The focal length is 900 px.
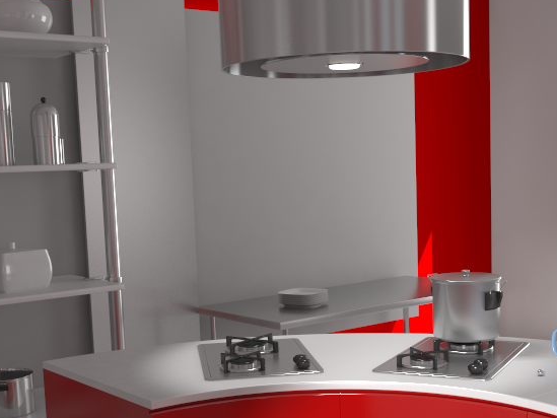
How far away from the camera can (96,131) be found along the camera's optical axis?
169 inches

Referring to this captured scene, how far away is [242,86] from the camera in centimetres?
488

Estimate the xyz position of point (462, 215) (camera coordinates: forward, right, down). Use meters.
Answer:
(6.43, 1.31, 0.05)

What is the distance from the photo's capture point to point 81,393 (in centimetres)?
231

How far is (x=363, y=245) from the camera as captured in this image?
17.8 ft

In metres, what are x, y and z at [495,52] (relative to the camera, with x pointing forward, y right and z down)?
(6.52, 1.56, -1.12)

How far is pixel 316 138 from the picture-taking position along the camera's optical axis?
17.0 ft

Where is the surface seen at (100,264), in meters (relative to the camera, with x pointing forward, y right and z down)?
(4.30, -0.85, 0.27)

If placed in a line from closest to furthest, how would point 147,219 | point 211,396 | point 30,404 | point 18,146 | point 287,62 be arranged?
point 211,396 < point 287,62 < point 30,404 < point 18,146 < point 147,219

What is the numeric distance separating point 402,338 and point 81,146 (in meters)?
2.16

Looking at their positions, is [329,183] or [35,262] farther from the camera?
[329,183]

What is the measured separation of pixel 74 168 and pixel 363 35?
1916 millimetres

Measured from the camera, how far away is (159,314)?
4500mm

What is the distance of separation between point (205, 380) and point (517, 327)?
4713 mm

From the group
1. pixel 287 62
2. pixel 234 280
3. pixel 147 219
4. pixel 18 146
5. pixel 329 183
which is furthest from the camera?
pixel 329 183

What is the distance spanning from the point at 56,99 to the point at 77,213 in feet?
1.76

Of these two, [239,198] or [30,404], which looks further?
[239,198]

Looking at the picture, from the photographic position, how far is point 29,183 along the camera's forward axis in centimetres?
416

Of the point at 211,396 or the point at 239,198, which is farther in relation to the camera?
the point at 239,198

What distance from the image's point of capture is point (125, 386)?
2176 millimetres

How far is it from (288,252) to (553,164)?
2.20m

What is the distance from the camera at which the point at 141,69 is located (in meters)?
4.42

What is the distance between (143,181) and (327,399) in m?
2.49
